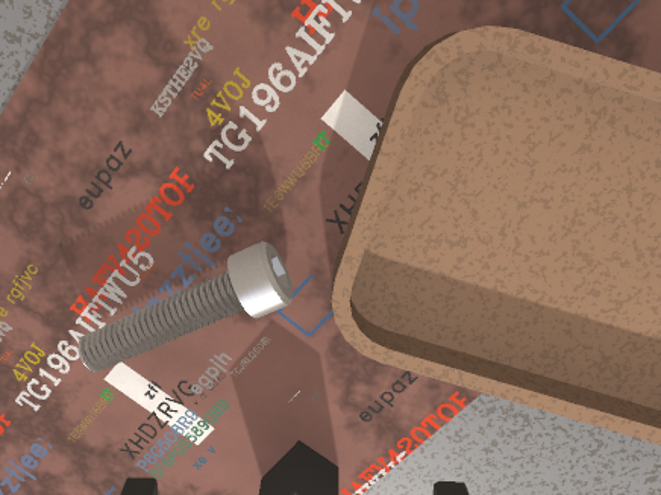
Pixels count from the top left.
| measured depth of the bolt @ 194,308 (cm) | 24.5 |
| the tray @ 570,241 distance from lens (cm) | 25.5 |
| the bolt @ 194,308 to the spot at 166,314 dist (cm) | 1.4 |
| the spot at 604,102 depth (from camera) (cm) | 23.5 |
| the spot at 111,339 depth value (cm) | 25.1 |
| viewer distance to the spot at 166,314 (cm) | 24.6 |
| spatial distance the tray @ 570,241 to the spot at 326,165 (cm) | 11.3 |
| the spot at 9,117 z distance from camera (cm) | 23.9 |
